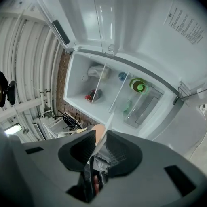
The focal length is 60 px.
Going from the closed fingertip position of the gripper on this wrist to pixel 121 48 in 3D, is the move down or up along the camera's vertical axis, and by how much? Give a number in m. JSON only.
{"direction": "up", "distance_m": 0.254}

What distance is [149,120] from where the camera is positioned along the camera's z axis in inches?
16.52

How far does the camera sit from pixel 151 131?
0.352m

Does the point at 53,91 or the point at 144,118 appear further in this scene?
the point at 53,91

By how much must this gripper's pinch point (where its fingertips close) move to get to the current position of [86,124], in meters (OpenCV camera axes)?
(-0.212, 0.229, 0.671)

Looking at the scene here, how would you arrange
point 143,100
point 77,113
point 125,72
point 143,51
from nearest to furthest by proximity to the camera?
point 143,51 → point 143,100 → point 125,72 → point 77,113

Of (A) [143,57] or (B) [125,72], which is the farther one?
(B) [125,72]

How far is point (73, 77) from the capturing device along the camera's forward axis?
0.501 m

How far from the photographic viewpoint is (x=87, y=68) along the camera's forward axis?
1.930 ft

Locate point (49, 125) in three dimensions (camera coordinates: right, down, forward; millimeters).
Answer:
(-1109, 468, 982)

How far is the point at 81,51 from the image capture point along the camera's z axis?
0.287 meters

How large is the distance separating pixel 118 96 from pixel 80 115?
99.2 centimetres

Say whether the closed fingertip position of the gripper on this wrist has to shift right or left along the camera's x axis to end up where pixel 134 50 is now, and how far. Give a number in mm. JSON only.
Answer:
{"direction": "right", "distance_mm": 124}

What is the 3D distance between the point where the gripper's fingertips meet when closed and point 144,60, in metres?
0.280

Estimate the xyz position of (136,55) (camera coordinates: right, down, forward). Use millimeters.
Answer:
(125, -179, 179)

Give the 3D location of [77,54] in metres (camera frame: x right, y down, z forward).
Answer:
(-0.207, -0.393, 0.388)

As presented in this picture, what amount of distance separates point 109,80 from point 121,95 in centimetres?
25.3

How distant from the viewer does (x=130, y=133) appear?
0.468 meters

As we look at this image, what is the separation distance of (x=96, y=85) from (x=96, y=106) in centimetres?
36.9

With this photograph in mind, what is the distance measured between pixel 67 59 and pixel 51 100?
1.132 m

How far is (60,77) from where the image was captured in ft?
4.011

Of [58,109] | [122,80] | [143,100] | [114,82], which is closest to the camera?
[143,100]

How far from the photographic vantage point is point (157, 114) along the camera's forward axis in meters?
0.356

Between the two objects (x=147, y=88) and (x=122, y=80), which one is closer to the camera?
(x=147, y=88)

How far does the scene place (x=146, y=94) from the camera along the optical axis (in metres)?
0.408

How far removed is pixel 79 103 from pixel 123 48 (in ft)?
1.726

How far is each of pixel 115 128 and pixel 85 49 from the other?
55.9cm
